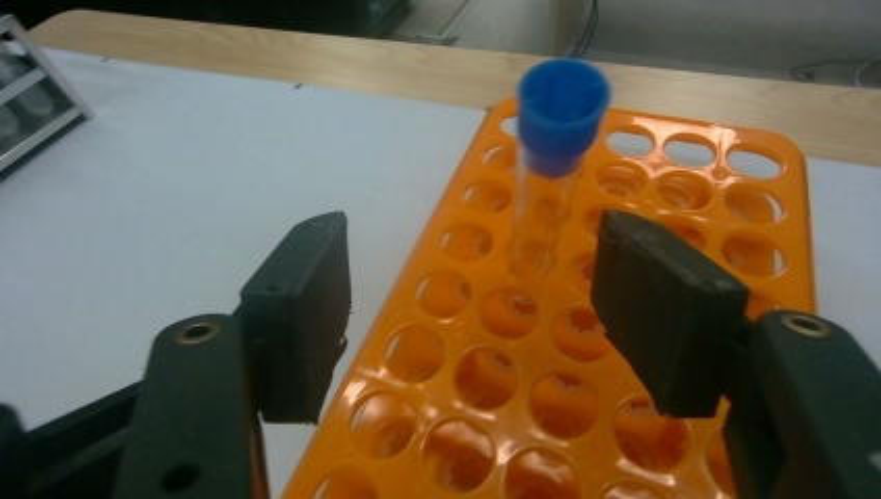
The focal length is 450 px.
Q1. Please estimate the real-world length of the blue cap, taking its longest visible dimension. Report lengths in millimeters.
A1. 22 millimetres

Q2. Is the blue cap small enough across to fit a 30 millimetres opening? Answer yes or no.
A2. yes

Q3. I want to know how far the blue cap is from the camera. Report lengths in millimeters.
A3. 84 millimetres

